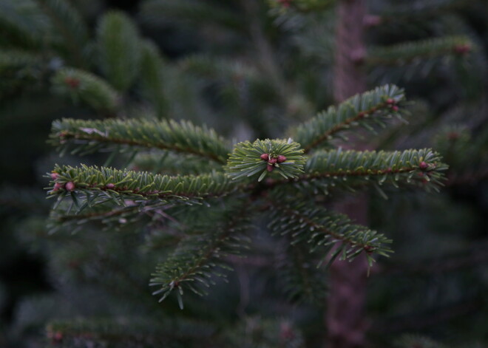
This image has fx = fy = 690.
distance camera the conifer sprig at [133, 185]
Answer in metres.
around 0.438 metres
